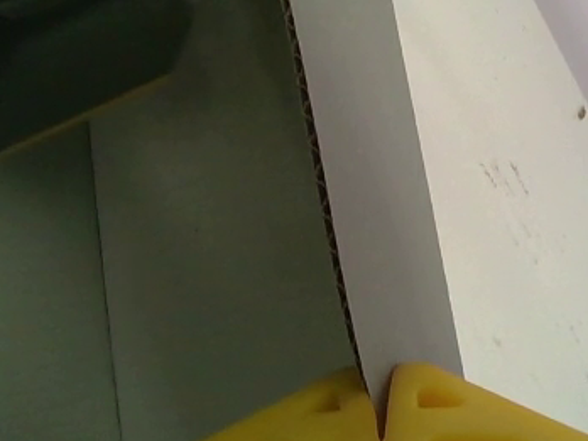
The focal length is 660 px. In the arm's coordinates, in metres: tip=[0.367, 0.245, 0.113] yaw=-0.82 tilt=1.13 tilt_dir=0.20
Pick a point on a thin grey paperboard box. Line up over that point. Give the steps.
Thin grey paperboard box: pixel (48, 316)
Where the gripper would land: (61, 418)
Gap right in the picture ≈ -0.007 m
Gap up in the picture ≈ 0.023 m
Picture right, in the arm's axes = (cos(yaw), sin(yaw)) = (cos(-0.82), sin(-0.82)) = (0.682, -0.731)
Picture up, in the arm's axes = (-sin(yaw), cos(yaw)) = (0.731, 0.682)
Move = gap right × picture right + gap up × picture up = -0.007 × (0.682, -0.731) + 0.023 × (0.731, 0.682) = (0.012, 0.021) m
Goal = tip + move = (0.367, 0.245) + (0.012, 0.021) = (0.379, 0.266) m
Distance to move = √(0.012² + 0.021²) = 0.024 m
Lined up before moving (within 0.02 m)? 0.024 ≥ 0.02, so no
